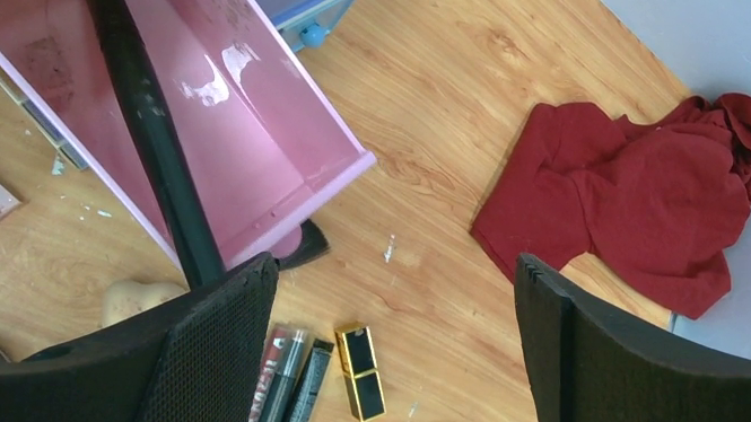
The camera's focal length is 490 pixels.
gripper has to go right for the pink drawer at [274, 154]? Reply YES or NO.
NO
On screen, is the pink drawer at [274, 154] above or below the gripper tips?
above
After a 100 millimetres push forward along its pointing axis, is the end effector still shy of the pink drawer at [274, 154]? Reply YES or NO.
NO
